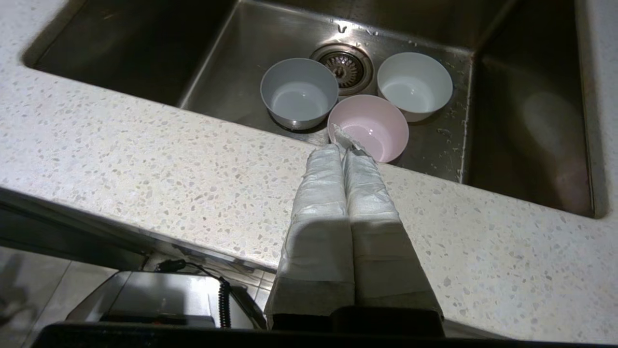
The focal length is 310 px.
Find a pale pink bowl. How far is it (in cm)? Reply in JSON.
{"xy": [370, 119], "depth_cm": 48.1}
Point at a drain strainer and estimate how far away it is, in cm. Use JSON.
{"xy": [342, 58], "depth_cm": 55.2}
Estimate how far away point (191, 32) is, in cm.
48.7
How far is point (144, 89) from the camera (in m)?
0.417
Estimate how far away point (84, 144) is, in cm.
23.0
